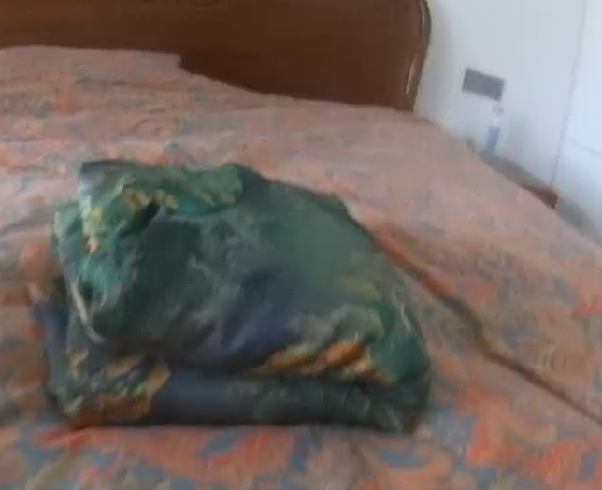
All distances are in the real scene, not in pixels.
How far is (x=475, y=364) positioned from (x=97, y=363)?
1.108 feet

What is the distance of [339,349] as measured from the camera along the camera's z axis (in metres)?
0.379

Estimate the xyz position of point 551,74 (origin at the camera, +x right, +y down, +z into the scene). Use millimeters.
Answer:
(1099, -763, 2244)

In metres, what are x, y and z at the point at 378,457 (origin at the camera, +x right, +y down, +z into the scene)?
(0.057, 0.139, 0.370)

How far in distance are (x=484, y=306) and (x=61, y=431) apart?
479mm

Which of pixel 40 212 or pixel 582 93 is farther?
pixel 582 93

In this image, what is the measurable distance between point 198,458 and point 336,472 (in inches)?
3.52

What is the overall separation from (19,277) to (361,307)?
0.320m

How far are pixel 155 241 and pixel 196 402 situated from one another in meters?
0.109

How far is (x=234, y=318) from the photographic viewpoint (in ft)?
1.189

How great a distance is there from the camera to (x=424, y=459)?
0.376m

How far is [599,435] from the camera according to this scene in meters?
0.454

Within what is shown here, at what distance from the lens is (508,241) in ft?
2.841

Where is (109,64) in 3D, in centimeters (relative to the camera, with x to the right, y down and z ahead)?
(-51.1, -53.6, 154.2)

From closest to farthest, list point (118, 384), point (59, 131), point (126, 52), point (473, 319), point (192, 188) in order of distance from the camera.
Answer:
point (118, 384)
point (192, 188)
point (473, 319)
point (59, 131)
point (126, 52)

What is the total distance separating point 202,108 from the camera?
1.479 metres

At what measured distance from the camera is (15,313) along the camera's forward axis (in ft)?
1.463

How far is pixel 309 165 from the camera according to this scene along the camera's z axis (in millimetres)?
1114

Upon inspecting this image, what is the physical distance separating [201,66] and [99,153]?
3.351ft

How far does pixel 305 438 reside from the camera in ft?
1.231

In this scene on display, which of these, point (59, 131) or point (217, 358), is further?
point (59, 131)

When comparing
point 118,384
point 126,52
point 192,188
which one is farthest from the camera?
point 126,52
